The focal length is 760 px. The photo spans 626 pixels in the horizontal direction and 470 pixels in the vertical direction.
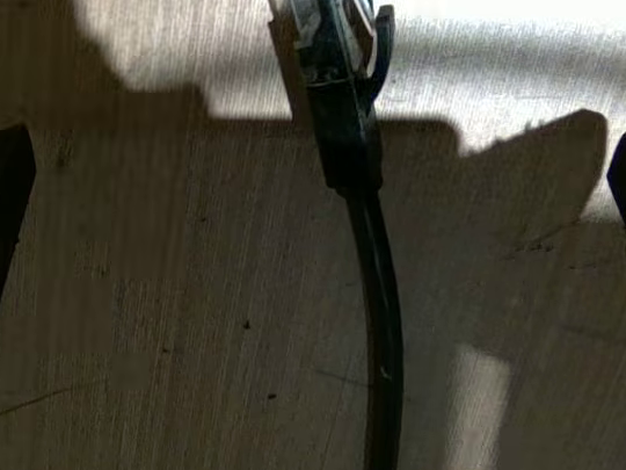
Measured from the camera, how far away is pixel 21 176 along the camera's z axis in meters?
0.115

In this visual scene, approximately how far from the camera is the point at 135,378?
161 mm

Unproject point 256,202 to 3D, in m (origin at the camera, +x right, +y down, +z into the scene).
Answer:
(-0.011, -0.006, 0.145)

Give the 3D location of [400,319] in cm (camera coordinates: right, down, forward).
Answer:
(1.7, 1.7, 15.4)

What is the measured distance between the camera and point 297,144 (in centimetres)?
14.1

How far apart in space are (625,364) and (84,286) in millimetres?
115

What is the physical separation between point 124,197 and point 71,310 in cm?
2.8

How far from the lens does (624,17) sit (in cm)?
13.5

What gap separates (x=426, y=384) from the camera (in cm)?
16.5

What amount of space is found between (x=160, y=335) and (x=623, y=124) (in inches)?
3.92

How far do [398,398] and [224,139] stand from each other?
0.065 m

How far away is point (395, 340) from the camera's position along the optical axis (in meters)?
0.154

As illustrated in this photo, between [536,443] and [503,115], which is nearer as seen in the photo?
[503,115]

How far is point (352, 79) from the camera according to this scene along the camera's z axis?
0.127 m

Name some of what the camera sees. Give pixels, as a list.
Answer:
- ethernet cable (378, 316)

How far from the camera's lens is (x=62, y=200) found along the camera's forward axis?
143 mm
